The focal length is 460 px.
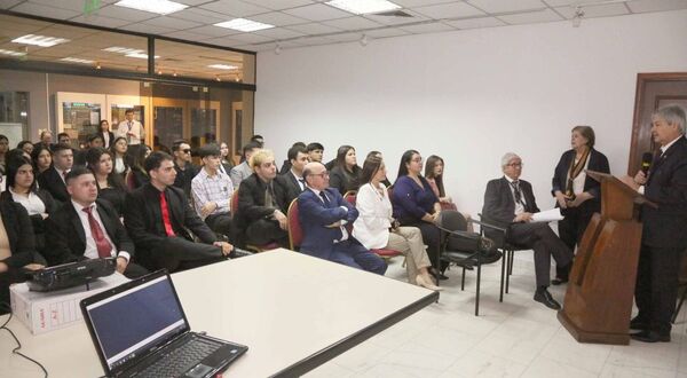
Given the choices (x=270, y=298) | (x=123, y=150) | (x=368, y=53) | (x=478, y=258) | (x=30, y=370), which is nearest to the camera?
(x=30, y=370)

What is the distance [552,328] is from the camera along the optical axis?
145 inches

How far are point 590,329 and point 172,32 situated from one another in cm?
651

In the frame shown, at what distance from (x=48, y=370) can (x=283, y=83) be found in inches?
278

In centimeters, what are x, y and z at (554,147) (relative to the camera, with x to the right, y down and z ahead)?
(251, -50, 545)

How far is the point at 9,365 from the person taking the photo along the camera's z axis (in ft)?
4.61

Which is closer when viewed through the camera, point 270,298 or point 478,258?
point 270,298

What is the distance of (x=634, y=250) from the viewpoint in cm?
327

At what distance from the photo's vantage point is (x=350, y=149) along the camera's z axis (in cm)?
571

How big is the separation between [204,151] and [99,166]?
3.26 ft

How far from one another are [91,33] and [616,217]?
23.6ft

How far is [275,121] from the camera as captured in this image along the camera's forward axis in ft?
26.9

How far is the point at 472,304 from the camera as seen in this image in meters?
4.13

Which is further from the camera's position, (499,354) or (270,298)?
(499,354)

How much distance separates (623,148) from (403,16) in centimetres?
289

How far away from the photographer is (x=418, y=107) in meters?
6.48

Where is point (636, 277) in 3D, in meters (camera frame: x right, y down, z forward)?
(2.15, 0.65, 3.37)

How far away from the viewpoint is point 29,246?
299 centimetres

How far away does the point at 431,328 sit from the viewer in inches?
142

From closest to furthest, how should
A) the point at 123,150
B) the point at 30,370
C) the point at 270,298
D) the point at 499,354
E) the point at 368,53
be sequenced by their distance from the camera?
the point at 30,370 → the point at 270,298 → the point at 499,354 → the point at 123,150 → the point at 368,53

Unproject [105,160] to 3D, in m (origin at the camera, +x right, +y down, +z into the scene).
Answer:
(-2.18, -0.26, 4.20)

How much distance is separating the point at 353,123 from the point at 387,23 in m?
1.76

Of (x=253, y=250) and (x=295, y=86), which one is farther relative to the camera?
(x=295, y=86)
